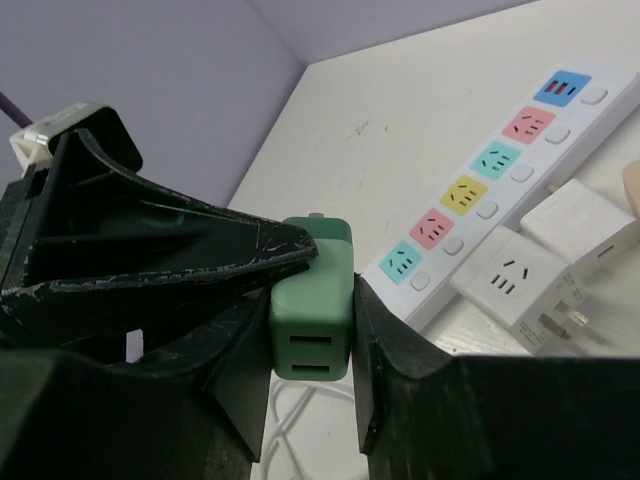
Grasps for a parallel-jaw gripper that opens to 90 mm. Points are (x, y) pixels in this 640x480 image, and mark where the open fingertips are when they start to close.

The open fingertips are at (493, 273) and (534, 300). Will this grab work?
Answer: No

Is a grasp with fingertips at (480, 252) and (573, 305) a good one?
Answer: Yes

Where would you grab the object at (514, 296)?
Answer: [[453, 307], [517, 226]]

